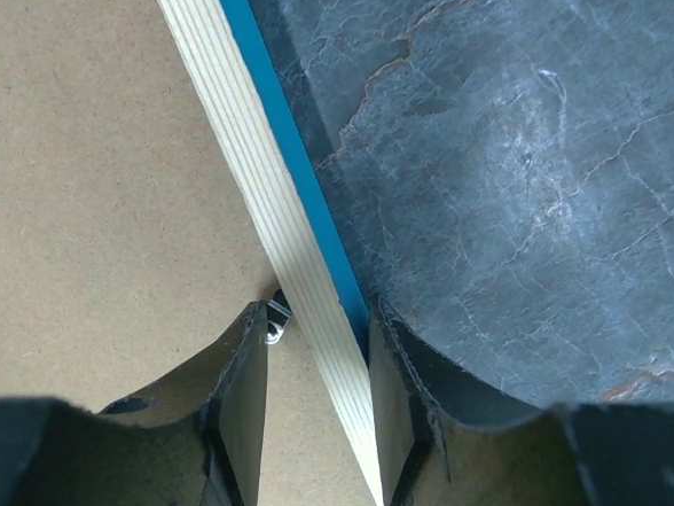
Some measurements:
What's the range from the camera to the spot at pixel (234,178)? The spot at pixel (234,178) sits about 12.7 cm away.
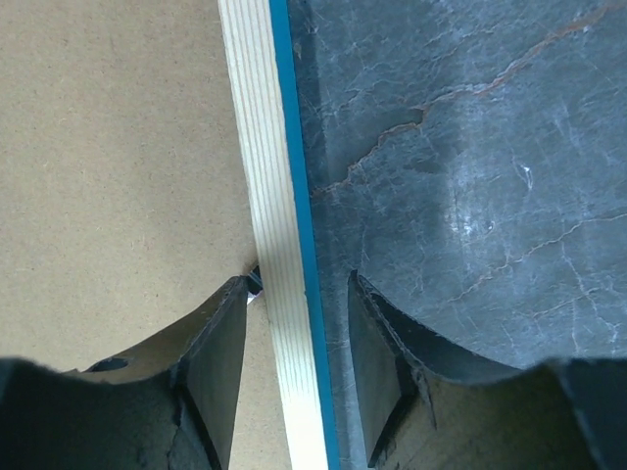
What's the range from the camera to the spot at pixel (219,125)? The spot at pixel (219,125) sits about 13.6 cm away.
